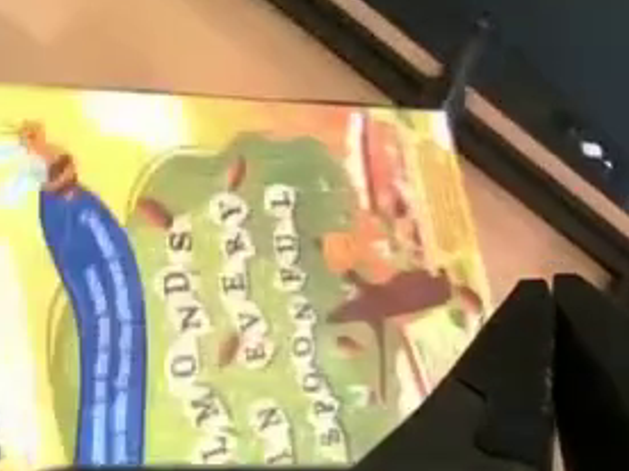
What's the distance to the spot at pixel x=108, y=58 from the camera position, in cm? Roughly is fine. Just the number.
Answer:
45
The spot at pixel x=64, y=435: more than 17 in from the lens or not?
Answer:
no
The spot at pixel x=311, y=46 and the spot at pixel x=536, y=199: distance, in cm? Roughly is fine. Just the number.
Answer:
16
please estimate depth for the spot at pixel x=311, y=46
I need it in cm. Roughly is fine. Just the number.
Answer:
45
